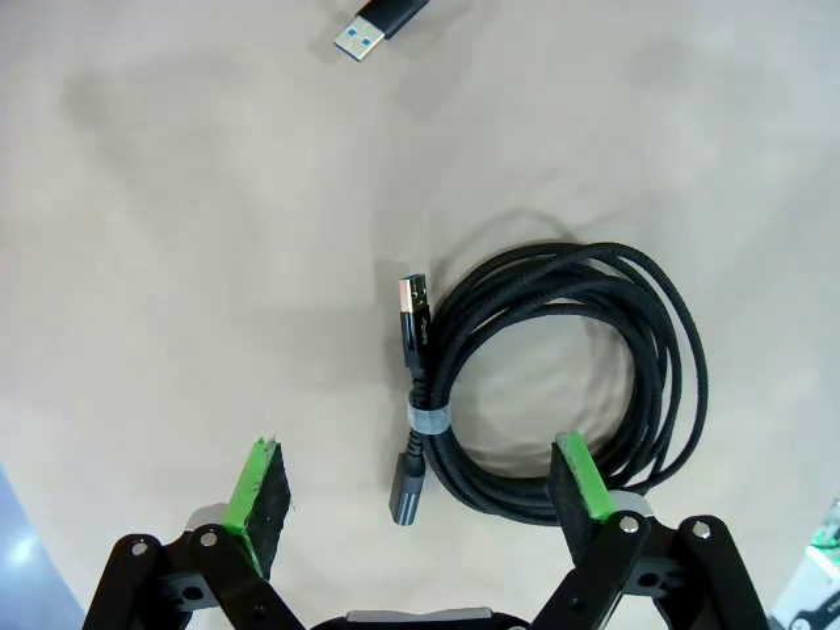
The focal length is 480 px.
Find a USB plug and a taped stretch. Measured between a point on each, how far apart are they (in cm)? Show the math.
USB plug: at (414, 299), depth: about 16.9 cm
Taped stretch: at (427, 420), depth: about 17.8 cm
Gap in the image plane: about 4.5 cm
Depth gap = 17.8 - 16.9 = 0.9 cm
Straight-line distance = sqrt(gap in the image plane^2 + depth gap^2) = sqrt(4.5^2 + 0.9^2) = 4.6 cm
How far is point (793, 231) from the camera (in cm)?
18.6
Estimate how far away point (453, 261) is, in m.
0.182
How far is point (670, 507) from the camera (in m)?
0.236
